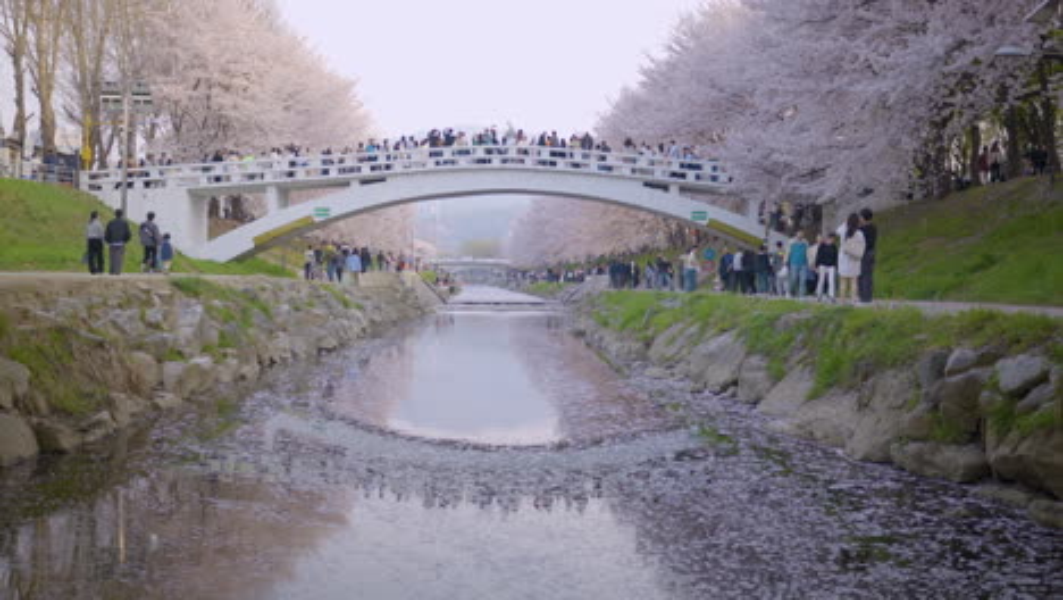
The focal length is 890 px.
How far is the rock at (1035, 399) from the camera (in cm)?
792.6
